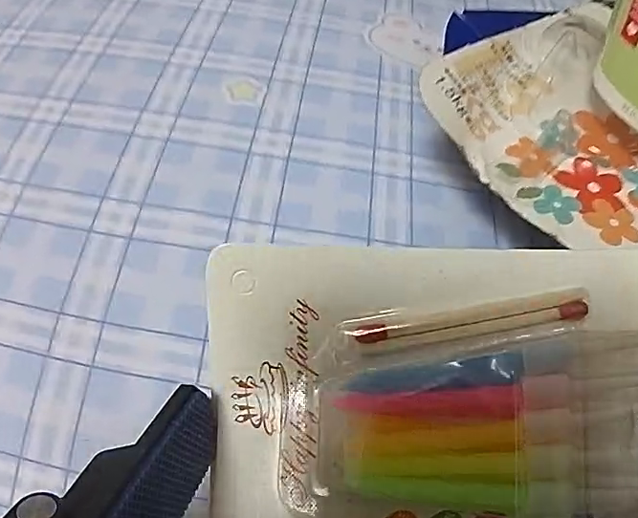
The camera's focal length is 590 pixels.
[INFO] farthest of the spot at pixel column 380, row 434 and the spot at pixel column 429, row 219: The spot at pixel column 429, row 219.
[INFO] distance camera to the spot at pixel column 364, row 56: 11.4 inches.
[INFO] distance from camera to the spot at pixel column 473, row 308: 4.6 inches.
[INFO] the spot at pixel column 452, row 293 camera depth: 4.7 inches.
